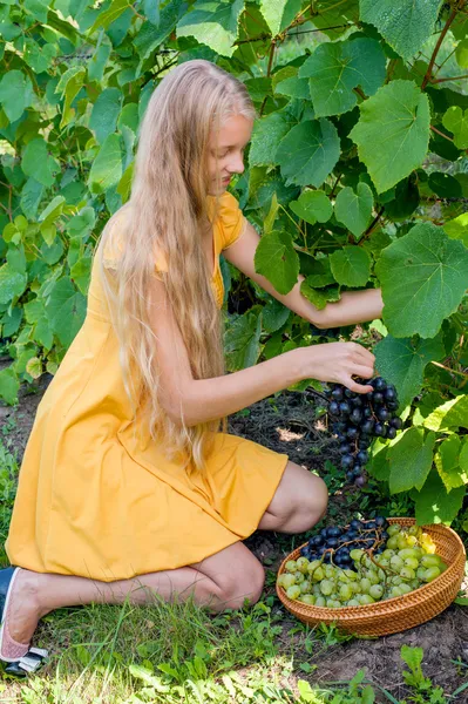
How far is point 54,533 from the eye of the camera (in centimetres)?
227

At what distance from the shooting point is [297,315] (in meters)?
2.54

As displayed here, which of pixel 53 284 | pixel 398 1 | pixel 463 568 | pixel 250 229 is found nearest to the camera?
pixel 398 1

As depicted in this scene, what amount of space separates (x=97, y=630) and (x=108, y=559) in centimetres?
17

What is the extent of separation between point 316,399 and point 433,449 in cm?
109

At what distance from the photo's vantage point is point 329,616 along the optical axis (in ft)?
6.80

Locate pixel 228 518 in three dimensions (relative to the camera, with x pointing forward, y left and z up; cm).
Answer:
(239, 2, -43)

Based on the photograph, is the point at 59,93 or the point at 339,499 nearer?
the point at 339,499

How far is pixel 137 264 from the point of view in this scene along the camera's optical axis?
214 centimetres

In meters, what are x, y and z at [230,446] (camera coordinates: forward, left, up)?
(2.52, 0.01, -0.26)

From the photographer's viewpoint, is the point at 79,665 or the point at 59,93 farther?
the point at 59,93

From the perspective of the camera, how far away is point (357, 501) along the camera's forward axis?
2.68 metres

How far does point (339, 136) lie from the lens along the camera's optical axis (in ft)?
6.91

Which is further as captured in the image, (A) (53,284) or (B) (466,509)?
(A) (53,284)

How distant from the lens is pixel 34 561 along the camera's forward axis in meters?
2.30

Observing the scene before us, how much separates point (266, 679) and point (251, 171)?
116 cm

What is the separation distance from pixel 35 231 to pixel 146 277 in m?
1.47

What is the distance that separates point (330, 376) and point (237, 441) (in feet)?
2.00

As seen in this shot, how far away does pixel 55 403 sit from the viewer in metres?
2.35

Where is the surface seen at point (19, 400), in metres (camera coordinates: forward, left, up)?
(3.55, 0.82, -0.19)

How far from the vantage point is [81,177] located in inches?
139

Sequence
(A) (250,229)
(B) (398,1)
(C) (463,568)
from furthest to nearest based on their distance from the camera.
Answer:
(A) (250,229)
(C) (463,568)
(B) (398,1)

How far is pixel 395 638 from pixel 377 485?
0.65m
